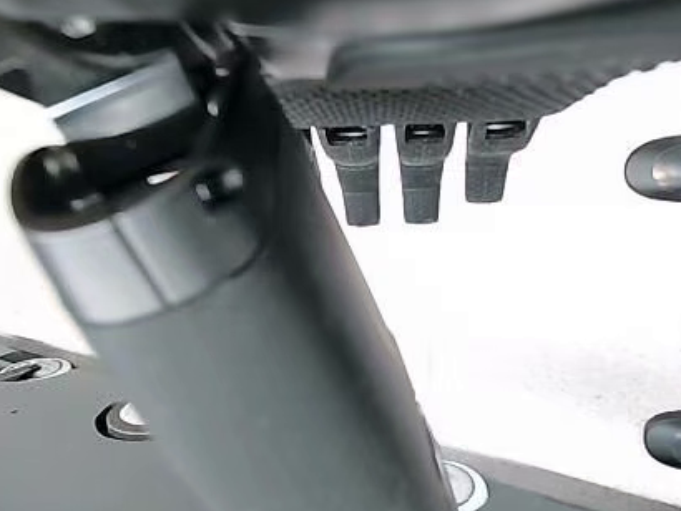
(1) The spot at pixel (527, 184) — depth? Roughly is fine. Reply in plain English.
Solution: From where the picture was taken, the spot at pixel (527, 184) is about 564 mm away.
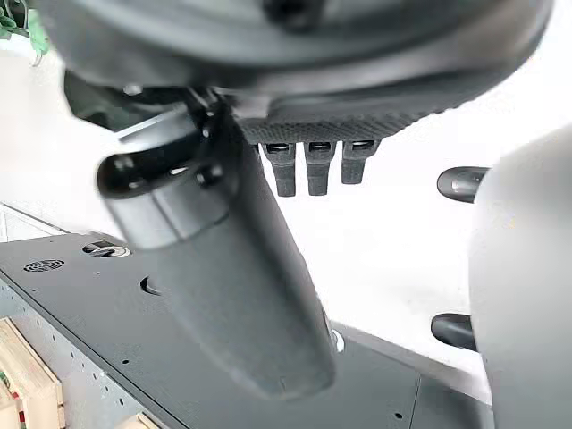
(2) The spot at pixel (283, 130) — depth? Roughly is fine. Reply in plain English.
Solution: From where the picture was taken, the spot at pixel (283, 130) is about 81 mm away.
